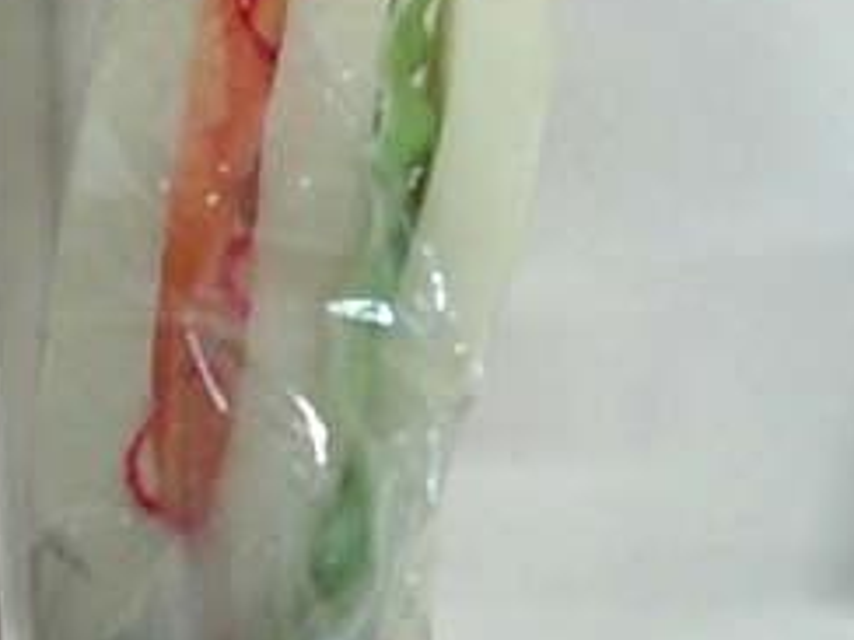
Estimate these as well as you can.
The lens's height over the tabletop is 23.6 cm.
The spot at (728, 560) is 0.0 cm above the tabletop.
